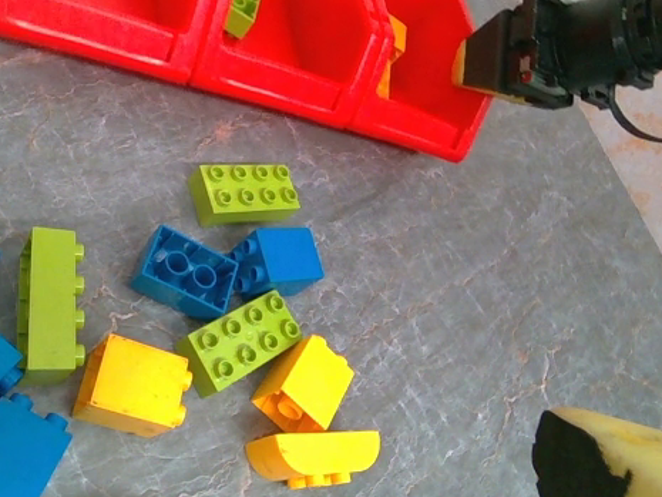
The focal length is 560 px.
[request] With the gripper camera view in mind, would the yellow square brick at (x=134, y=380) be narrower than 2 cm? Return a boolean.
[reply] False
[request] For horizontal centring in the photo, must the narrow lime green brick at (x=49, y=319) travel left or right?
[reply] right
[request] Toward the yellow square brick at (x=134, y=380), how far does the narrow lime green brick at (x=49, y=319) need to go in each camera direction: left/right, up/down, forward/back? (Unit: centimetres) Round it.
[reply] 3 to the right, 3 down and 1 forward
